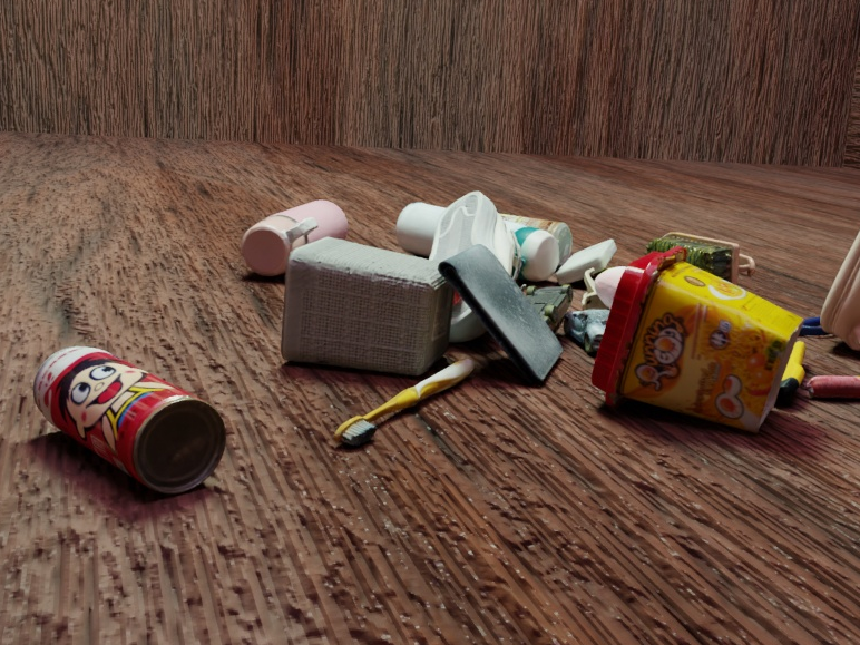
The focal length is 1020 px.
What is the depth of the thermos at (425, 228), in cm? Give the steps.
Edge pixels: (396, 222), (556, 259)
True size across the line of sight: about 19.7 cm
Apparent size = sqrt((556 - 396)^2 + (259 - 222)^2) = 164 px
Depth = focal length * true size / apparent size = 1020 * 19.7 / 164 = 122.5 cm
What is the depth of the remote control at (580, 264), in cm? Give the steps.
Edge pixels: (551, 279), (616, 246)
True size across the line of sight: about 8.7 cm
Apparent size = sqrt((616 - 551)^2 + (279 - 246)^2) = 73 px
Depth = focal length * true size / apparent size = 1020 * 8.7 / 73 = 121.6 cm
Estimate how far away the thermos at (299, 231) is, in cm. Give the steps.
Edge pixels: (245, 263), (339, 207)
True size across the line of sight: about 12.5 cm
Apparent size = sqrt((339 - 245)^2 + (263 - 207)^2) = 109 px
Depth = focal length * true size / apparent size = 1020 * 12.5 / 109 = 117.0 cm
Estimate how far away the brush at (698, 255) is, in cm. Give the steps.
Edge pixels: (656, 238), (753, 273)
True size across the line of sight: about 12.4 cm
Apparent size = sqrt((753 - 656)^2 + (273 - 238)^2) = 103 px
Depth = focal length * true size / apparent size = 1020 * 12.4 / 103 = 122.8 cm
